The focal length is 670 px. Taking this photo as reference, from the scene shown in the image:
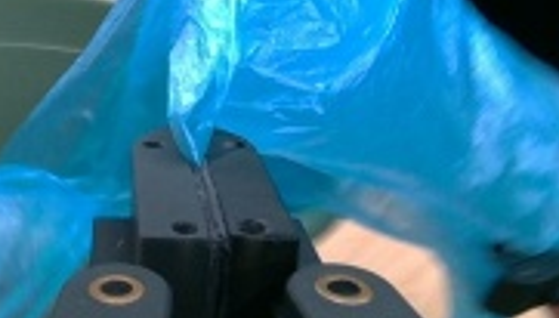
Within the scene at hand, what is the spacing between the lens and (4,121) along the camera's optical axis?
0.335 m

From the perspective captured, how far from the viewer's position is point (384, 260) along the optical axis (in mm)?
577

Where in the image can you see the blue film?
[279, 20]

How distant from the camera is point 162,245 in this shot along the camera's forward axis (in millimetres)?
80

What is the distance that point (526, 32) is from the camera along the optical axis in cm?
126.7

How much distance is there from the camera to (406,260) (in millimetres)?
588

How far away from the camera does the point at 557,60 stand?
125.6cm

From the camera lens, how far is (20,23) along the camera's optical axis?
325 millimetres

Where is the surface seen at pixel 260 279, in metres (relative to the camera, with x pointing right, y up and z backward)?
(-0.003, -0.015, -0.084)

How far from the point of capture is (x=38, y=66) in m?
0.338

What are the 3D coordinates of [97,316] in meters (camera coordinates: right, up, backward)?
(-0.018, -0.016, -0.064)
